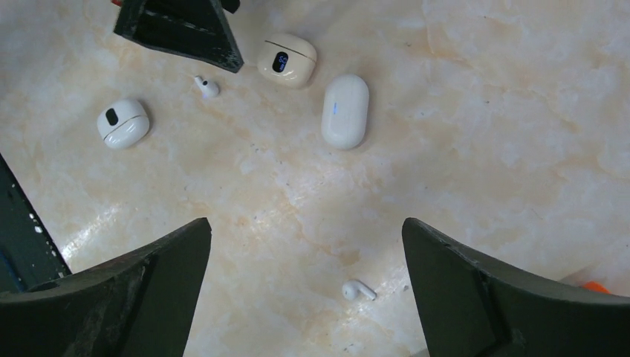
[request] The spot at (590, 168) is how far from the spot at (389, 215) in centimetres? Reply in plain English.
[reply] Somewhere around 17.0 cm.
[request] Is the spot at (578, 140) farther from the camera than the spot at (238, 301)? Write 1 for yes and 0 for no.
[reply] 0
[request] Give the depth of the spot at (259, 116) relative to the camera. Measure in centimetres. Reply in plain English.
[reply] Around 32.1 cm.
